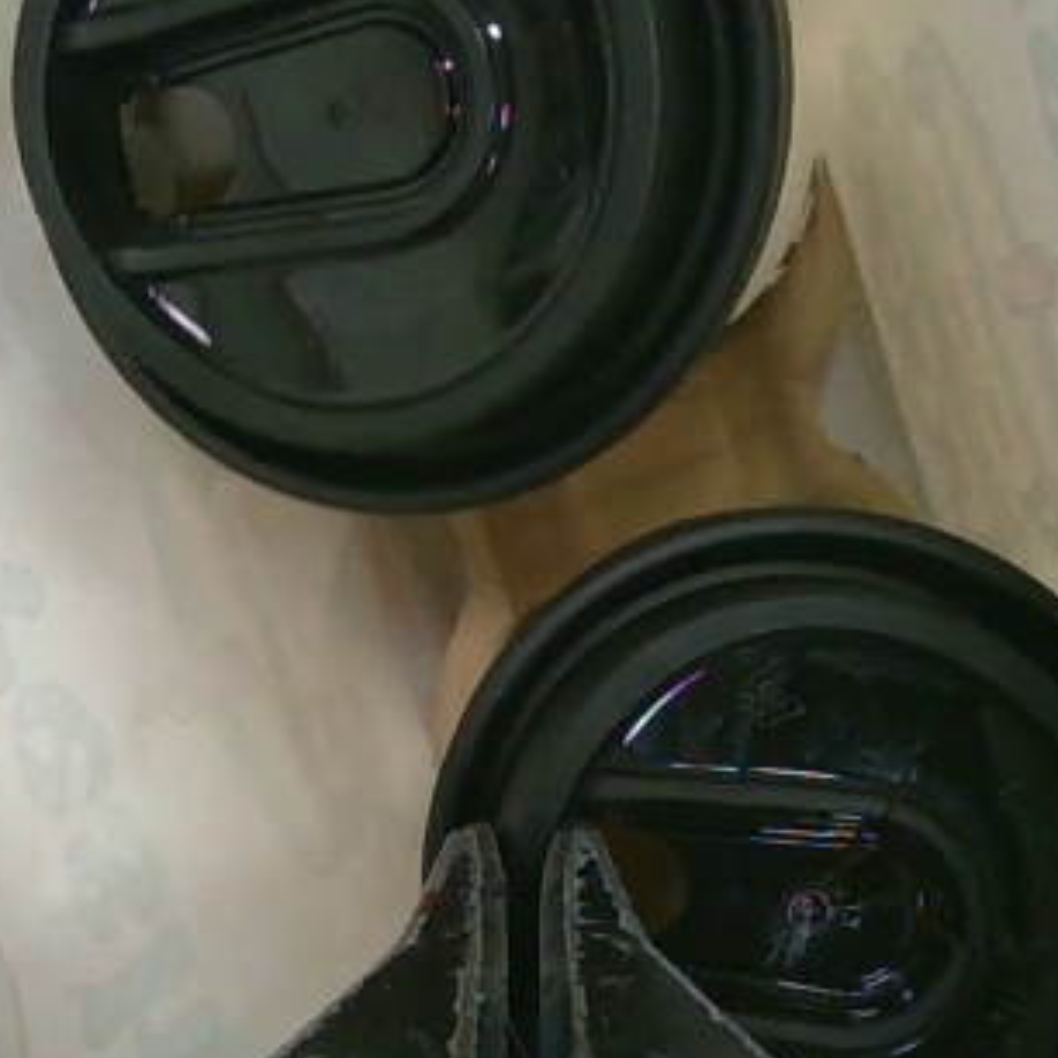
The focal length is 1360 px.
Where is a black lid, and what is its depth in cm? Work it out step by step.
Position in the image: (496, 77)
Edges: (29, 181), (779, 181)
Span in pixels = 779 - 29 = 750 px
Physical span ~ 8.8 cm
Distance from the camera = focal length * physical span / span in pixels = 1360 * 8.8 / 750 = 16.0 cm
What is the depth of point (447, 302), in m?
0.15
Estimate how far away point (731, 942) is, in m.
0.15
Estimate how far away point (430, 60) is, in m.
0.15
